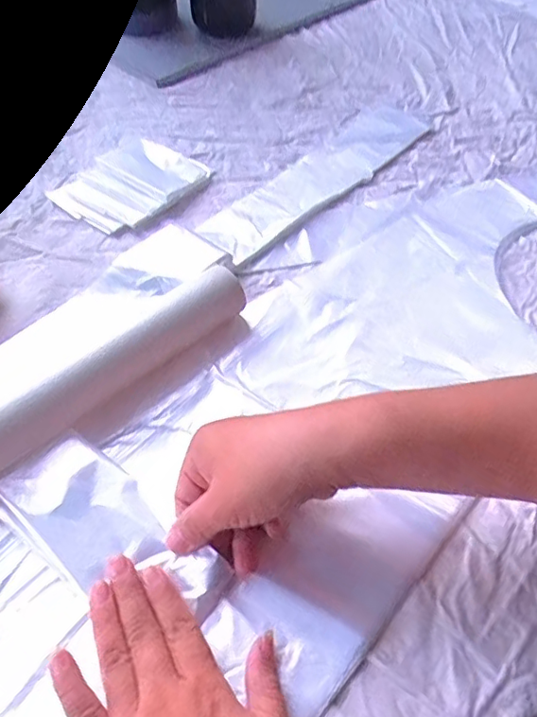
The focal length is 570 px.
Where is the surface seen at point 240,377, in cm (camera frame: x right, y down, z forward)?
(-1.9, 1.3, 39.4)

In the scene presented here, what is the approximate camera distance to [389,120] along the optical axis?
62.1 cm

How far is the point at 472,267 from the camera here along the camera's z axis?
46.7 cm

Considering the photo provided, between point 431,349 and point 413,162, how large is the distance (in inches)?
9.92

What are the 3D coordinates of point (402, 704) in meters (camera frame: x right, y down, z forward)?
(0.066, 0.169, 0.277)

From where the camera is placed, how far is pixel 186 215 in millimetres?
510

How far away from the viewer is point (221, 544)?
0.310 m

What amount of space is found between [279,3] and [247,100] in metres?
0.408

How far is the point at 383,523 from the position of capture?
32.9cm

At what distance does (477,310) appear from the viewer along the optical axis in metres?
0.443

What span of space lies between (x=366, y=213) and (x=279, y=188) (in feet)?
0.281

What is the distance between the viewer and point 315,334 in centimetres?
42.2

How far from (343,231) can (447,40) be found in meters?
0.440

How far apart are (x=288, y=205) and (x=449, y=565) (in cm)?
33.7

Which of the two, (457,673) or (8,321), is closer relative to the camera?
(457,673)

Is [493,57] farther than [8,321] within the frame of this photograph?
Yes

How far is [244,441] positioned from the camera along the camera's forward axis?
283 millimetres

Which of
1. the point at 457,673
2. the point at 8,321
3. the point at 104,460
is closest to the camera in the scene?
the point at 457,673

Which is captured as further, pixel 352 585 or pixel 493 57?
pixel 493 57

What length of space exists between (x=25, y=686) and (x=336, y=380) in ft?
0.823

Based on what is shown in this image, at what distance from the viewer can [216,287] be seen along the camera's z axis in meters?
0.405

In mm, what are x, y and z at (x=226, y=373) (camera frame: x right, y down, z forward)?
(-29, 10, 396)

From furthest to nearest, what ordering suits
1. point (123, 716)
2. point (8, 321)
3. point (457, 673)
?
point (8, 321), point (457, 673), point (123, 716)
